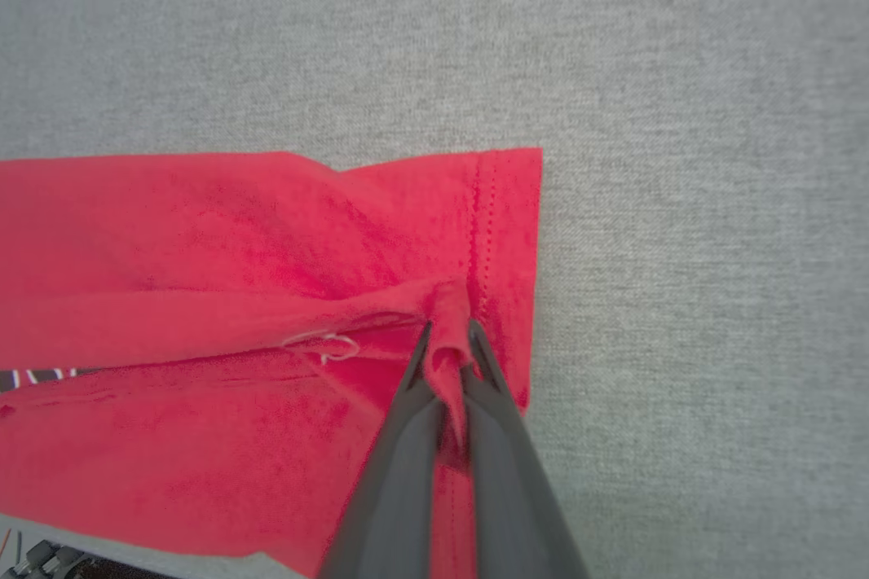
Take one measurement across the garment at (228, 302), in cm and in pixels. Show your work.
Physical size ≈ 13.0 cm
Opposite edges: (228, 155), (228, 554)
Size in the image = 554 - 155 = 399 px
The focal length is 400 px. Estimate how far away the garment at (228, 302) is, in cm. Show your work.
Distance = focal length · physical size / size in the image = 400 · 13.0 / 399 = 13.0 cm
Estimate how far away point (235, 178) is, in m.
0.13
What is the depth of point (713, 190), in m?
0.11
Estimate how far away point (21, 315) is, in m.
0.14
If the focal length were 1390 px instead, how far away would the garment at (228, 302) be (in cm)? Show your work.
Distance = focal length · physical size / size in the image = 1390 · 13.0 / 399 = 45.3 cm
